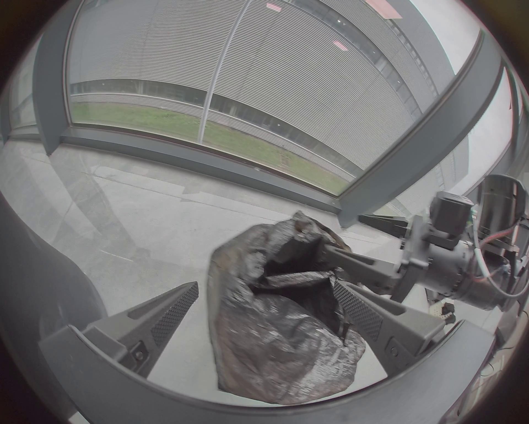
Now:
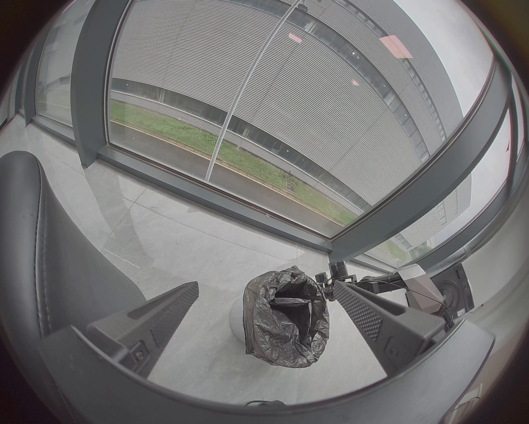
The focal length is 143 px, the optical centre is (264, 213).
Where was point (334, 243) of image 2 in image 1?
[342, 202]
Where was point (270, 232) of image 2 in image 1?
[264, 190]
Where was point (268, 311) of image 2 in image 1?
[248, 304]
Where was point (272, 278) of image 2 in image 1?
[256, 235]
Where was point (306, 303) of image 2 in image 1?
[326, 279]
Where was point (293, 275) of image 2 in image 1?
[298, 226]
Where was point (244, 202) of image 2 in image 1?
[225, 155]
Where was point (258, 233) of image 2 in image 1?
[248, 192]
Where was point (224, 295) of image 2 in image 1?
[203, 276]
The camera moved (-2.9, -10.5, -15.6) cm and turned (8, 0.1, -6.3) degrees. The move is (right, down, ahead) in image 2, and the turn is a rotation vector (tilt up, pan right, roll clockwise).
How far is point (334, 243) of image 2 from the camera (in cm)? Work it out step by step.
Match in image 1: (342, 202)
Lens distortion: too large to triangulate
Estimated depth ≈ 85.1 cm
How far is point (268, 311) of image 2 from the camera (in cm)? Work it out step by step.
Match in image 1: (248, 304)
Lens distortion: too large to triangulate
Estimated depth ≈ 26.1 cm
